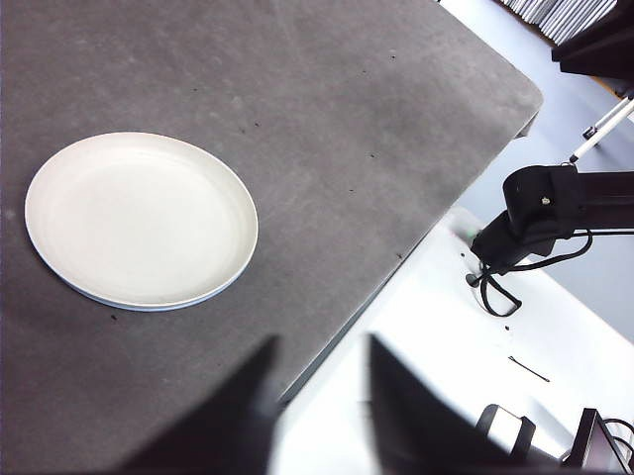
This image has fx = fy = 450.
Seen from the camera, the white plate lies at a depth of 0.45 m.
